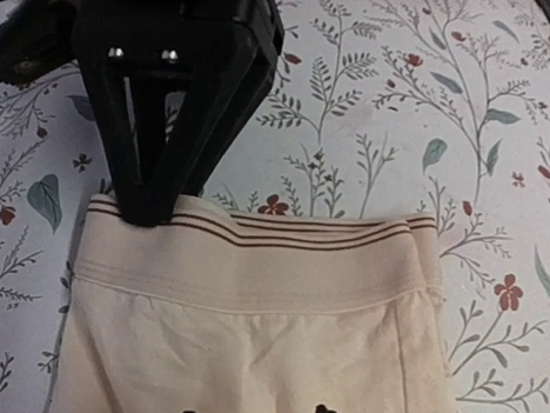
(1) Estimate the distance between the camera and pixel x=29, y=41. Reply in plain English.
Solution: From the lens, pixel x=29, y=41 is about 14.9 centimeters away.
(2) What depth would a depth sensor at the camera report for pixel x=85, y=246? Reply in plain English.
Solution: From the viewpoint of this photo, pixel x=85, y=246 is 14.9 centimeters away.
(3) i need the depth for pixel x=118, y=74
Reply in plain English.
Solution: The estimated depth of pixel x=118, y=74 from the camera is 13.4 centimeters.
(4) Are the camera and pixel x=279, y=402 less than 30 centimeters apart?
Solution: Yes.
(5) In this picture, how far from the camera is pixel x=530, y=387? Reply in plain English.
Solution: As far as I can tell, pixel x=530, y=387 is 15.0 centimeters from the camera.
(6) Calculate the distance from pixel x=279, y=402 to pixel x=85, y=246. Reply in plain English.
Solution: distance from pixel x=279, y=402 to pixel x=85, y=246 is roughly 9.8 centimeters
